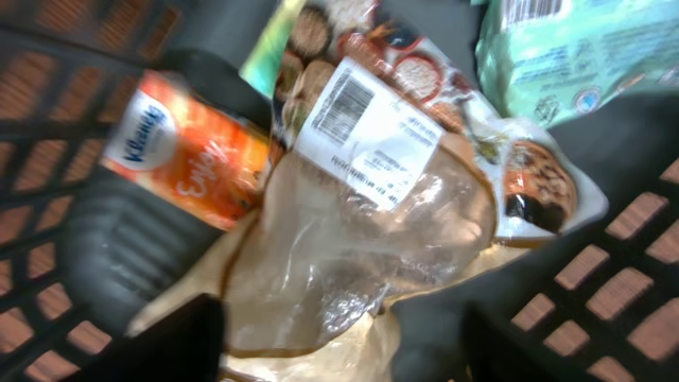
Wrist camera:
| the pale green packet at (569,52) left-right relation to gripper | right |
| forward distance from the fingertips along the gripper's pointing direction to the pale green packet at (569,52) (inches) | 3.8 |
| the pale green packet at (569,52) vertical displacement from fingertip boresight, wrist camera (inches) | up by 2.4 |
